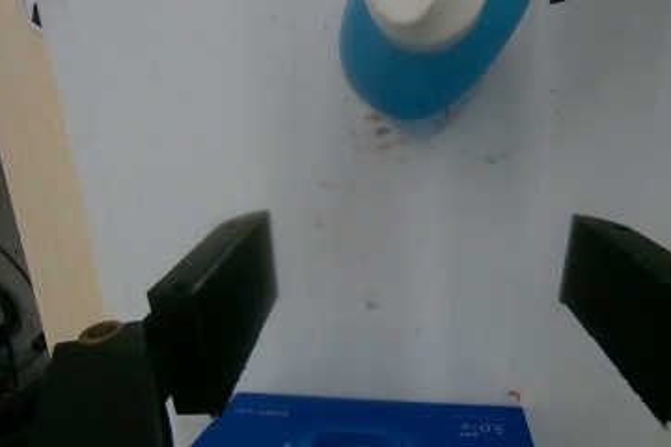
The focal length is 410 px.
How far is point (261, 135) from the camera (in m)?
0.308
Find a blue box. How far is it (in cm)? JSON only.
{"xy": [267, 419], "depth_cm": 31.6}
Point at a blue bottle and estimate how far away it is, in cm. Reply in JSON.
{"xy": [414, 69], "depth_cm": 12.2}
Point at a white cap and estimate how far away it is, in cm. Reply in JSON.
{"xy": [424, 23], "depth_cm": 9.7}
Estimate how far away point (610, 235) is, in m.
0.088
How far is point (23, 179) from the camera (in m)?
0.369
